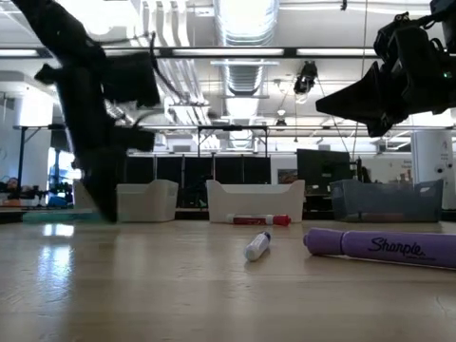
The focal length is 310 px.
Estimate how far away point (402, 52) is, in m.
0.281
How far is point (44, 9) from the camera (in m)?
0.400
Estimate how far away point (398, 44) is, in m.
0.283
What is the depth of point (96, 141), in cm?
40.2
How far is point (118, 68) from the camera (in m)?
0.405
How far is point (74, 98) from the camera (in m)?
0.393
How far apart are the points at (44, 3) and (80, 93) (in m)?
0.135
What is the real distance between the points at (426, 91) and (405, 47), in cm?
8.0
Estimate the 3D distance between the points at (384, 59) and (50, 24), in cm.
42.2
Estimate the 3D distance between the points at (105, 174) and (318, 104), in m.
0.281
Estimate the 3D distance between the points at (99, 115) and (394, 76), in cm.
35.5
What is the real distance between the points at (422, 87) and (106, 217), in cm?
39.5
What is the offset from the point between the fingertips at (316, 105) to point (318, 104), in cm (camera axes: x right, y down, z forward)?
0.1, -0.1, -0.6
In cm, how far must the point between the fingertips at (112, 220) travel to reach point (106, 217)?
1.6
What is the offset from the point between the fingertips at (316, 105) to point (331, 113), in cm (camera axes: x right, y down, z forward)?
1.7, 1.0, -0.3
